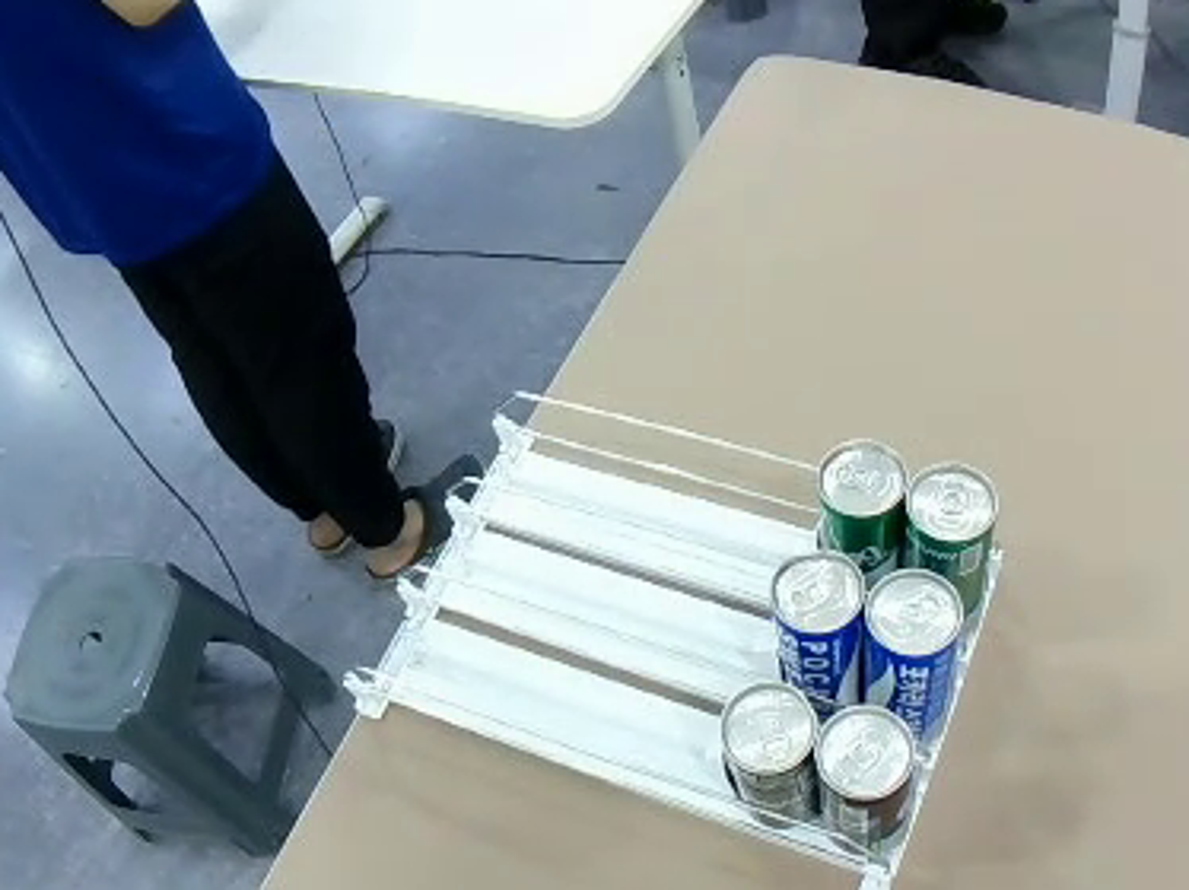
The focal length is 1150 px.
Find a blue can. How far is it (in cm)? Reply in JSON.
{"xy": [818, 589], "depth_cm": 60.3}
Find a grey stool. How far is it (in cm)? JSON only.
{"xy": [112, 653], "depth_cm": 141.3}
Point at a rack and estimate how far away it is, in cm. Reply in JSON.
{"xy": [586, 624], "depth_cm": 77.6}
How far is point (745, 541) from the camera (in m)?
0.782
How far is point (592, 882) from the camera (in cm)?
69.5
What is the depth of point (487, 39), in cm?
116.9
